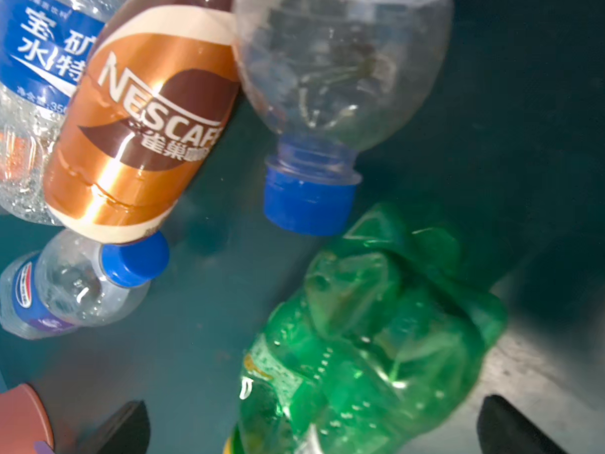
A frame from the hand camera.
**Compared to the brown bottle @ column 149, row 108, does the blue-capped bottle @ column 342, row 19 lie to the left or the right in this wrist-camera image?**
right

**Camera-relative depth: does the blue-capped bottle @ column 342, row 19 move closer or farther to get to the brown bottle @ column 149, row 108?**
farther

